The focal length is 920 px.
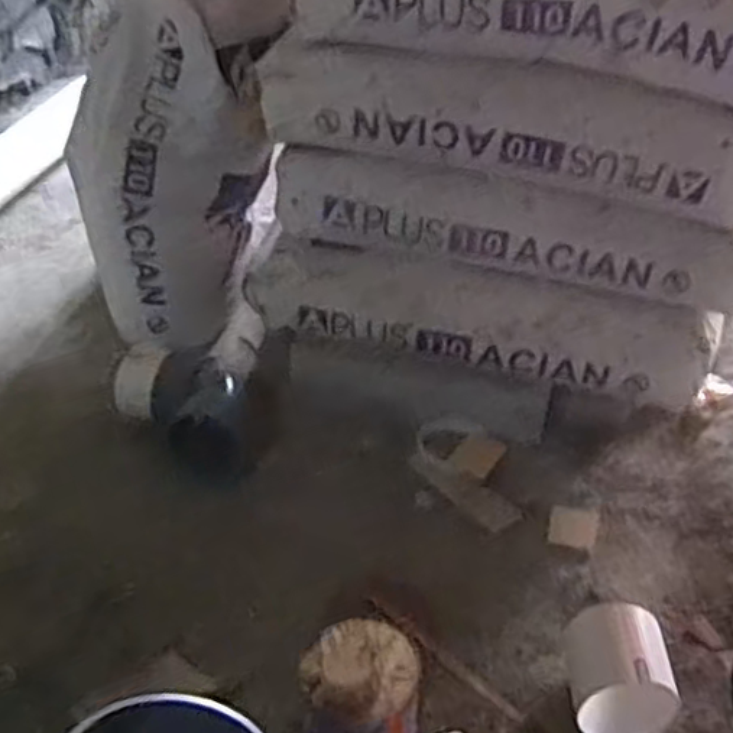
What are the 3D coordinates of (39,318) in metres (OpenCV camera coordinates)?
(-0.486, -0.070, 1.386)

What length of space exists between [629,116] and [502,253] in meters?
0.210

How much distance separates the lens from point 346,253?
44.90 inches

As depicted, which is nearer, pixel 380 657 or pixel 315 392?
pixel 380 657

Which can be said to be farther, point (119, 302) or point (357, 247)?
point (119, 302)

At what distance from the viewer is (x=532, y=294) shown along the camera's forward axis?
1.095 m

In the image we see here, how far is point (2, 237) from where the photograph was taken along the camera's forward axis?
160.4cm

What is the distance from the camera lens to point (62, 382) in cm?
125.7

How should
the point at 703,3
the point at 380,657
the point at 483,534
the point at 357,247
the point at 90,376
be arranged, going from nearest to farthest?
the point at 380,657
the point at 703,3
the point at 483,534
the point at 357,247
the point at 90,376

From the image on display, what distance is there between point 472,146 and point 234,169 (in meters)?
0.378

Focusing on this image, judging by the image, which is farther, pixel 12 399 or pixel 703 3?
pixel 12 399

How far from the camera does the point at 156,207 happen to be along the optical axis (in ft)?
3.982

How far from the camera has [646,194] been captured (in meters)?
1.007

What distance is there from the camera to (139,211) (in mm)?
1211

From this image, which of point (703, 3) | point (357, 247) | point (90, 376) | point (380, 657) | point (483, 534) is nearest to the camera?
point (380, 657)

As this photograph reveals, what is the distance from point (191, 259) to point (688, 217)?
0.653 meters

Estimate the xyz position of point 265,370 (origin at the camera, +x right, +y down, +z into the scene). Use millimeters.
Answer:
(-134, 7, 1226)

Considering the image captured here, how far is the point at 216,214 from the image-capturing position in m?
1.295

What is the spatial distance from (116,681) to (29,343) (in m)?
0.637

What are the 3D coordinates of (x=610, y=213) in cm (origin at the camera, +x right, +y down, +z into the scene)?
(27.5, -17.1, 102.9)

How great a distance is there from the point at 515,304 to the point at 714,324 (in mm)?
236

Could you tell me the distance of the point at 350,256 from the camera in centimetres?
113.9

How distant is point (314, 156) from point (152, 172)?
23.3cm
